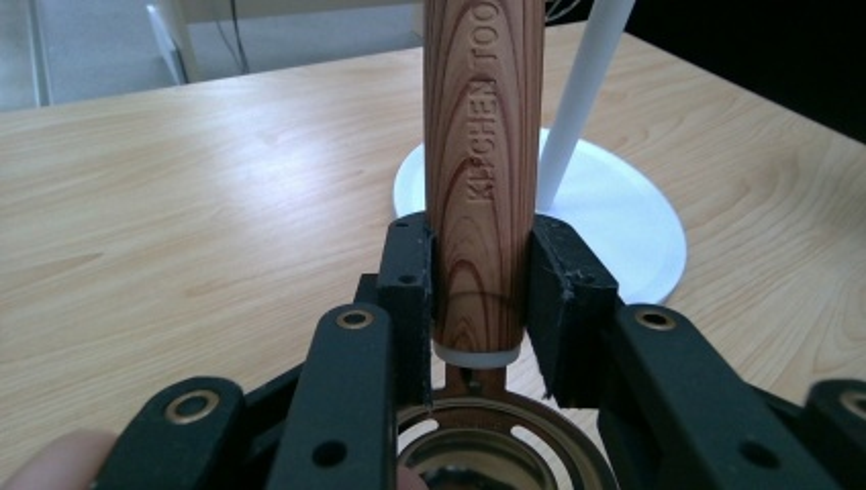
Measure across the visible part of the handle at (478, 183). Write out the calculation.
Physical span: about 2.3 cm
Edge pixels: (427, 183), (534, 183)
Span in the image = 534 - 427 = 107 px
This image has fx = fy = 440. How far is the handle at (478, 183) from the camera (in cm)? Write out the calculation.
Distance = focal length * physical span / span in the image = 440 * 2.3 / 107 = 9.5 cm
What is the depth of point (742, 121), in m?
0.48
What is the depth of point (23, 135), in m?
0.33
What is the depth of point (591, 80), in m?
0.25
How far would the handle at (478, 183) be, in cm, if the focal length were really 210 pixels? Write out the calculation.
Distance = focal length * physical span / span in the image = 210 * 2.3 / 107 = 4.5 cm
